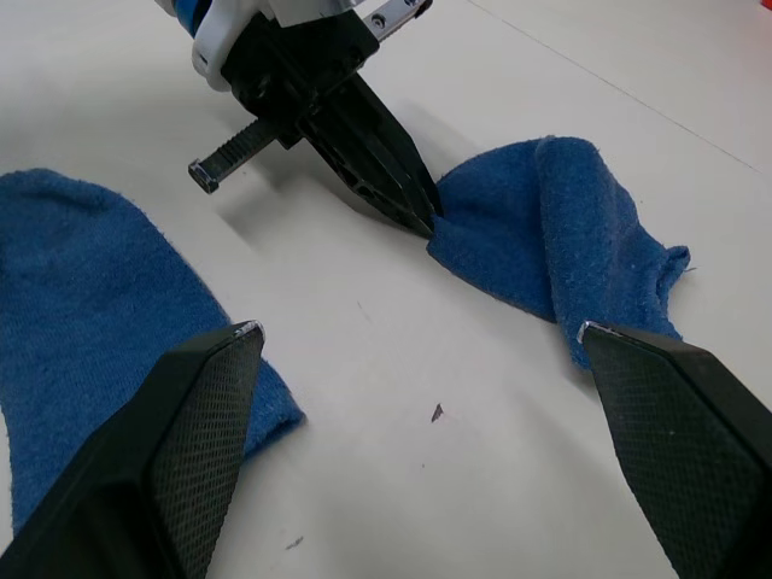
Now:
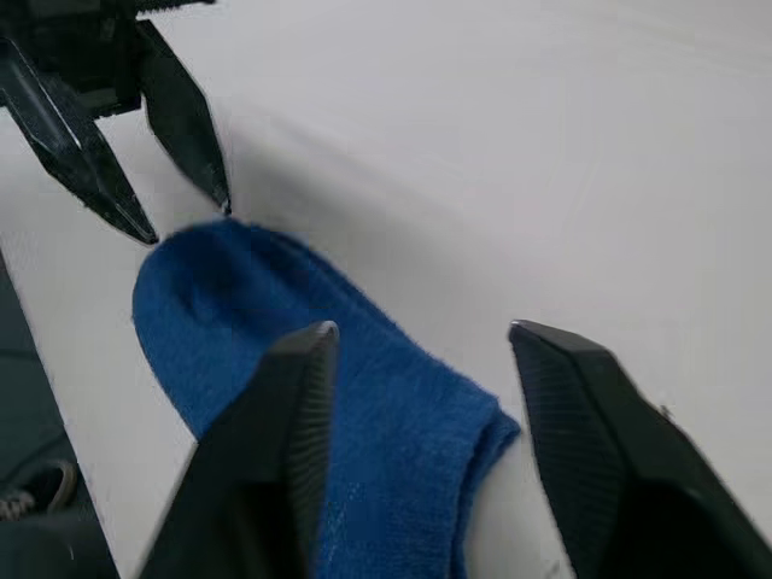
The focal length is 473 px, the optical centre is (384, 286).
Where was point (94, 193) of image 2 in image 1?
moved
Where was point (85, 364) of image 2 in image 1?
out of view
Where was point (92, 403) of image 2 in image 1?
out of view
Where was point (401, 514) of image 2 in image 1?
hidden
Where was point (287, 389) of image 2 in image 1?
on the gripper
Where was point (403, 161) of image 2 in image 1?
hidden
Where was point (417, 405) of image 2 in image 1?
hidden
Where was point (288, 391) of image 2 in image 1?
on the gripper
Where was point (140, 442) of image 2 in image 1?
out of view
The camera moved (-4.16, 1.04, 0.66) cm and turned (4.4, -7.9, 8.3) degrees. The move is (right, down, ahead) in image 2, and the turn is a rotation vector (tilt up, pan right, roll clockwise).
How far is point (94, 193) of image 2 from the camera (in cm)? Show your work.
Same point in image 1: it moved, so can't triangulate
Estimated depth ≈ 12.8 cm
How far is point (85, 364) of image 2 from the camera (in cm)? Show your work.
Same point in image 1: out of view, so can't triangulate
Estimated depth ≈ 19.7 cm
